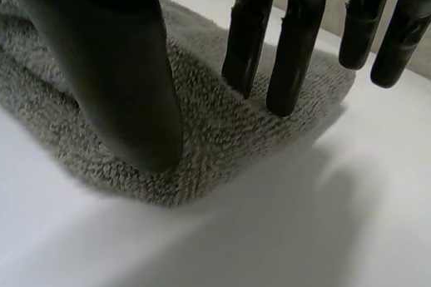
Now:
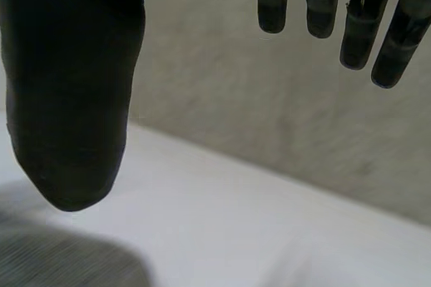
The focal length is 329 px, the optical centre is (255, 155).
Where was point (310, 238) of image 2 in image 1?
[387, 90]
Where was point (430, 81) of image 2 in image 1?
out of view
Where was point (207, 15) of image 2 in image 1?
out of view
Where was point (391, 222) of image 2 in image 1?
out of view
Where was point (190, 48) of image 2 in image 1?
out of view
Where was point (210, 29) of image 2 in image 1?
out of view
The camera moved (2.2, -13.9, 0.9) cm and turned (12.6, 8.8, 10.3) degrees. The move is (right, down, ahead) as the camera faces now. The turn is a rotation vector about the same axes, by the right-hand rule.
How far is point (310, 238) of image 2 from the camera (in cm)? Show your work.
In image 1: (387, 90)
Lens distortion: small
Without the rotation = (387, 90) rotated by (-12.6, -8.8, -10.3) degrees = (323, 148)
Shift in y = 148 - 238 = -90 px
Pixels from centre = 148 - 155 = -7 px
Depth = (focal length * move down - pixels from centre * move ahead) / shift = (329 * (-13.9) - (-7) * 0.9) / (-90) = (-4573.1 - (-6.3)) / (-90) = -4566.8 / (-90) = 50.7 cm
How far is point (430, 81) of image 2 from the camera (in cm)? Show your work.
In image 1: out of view, so can't triangulate
Estimated depth ≈ 57.9 cm
